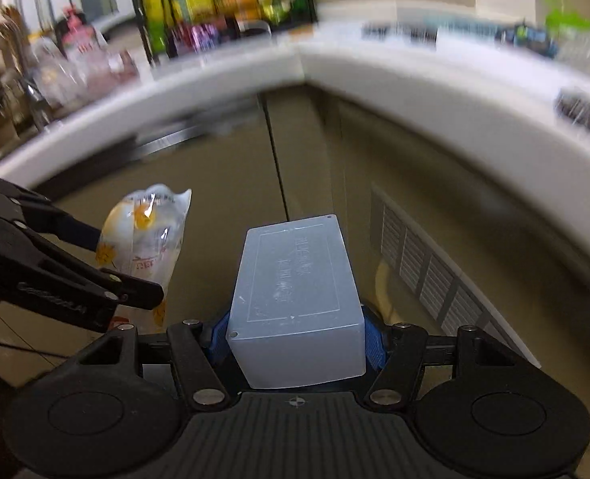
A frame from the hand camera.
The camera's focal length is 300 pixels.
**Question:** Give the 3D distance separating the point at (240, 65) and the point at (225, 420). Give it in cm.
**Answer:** Around 31.6 centimetres.

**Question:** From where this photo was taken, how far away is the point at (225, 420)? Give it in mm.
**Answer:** It's roughly 49 millimetres from the lens.

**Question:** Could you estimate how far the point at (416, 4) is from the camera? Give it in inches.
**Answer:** Around 14.6 inches.

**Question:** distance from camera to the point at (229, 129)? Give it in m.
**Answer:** Depth: 0.330 metres.

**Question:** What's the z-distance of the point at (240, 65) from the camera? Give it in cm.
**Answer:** It's about 27.4 centimetres away.

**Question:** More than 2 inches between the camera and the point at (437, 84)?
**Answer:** Yes

